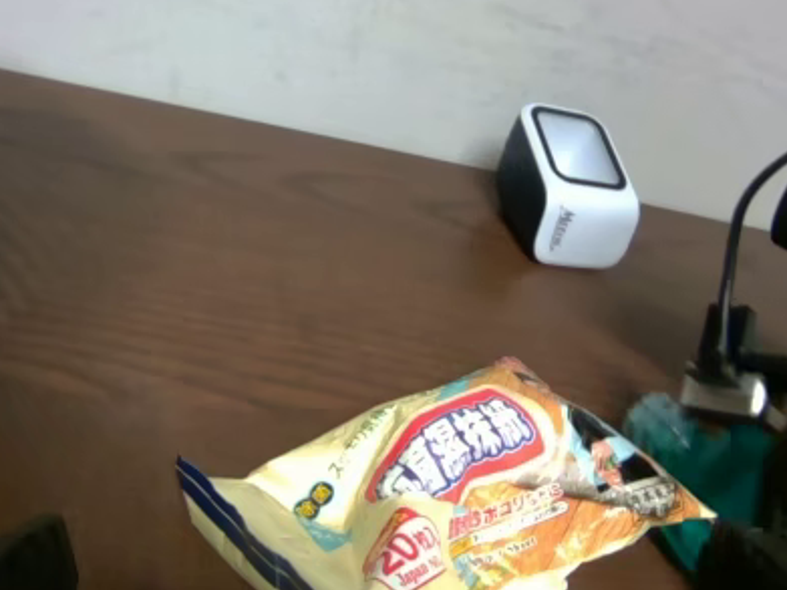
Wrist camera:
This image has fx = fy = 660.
Is the snack bag at (508, 464) located on the left relative to the gripper in this image? True or false?
False.
What lateral offset separates the blue Listerine bottle at (709, 454) from the gripper's fingertips?
15.7 centimeters to the right.
What distance along the pointing axis separates the jaws from the blue Listerine bottle at (709, 454)?
18.1 centimeters.
Suppose you drive the end effector forward by 20 centimeters. Would you still come up short of the snack bag at (508, 464)? True or false?
False.
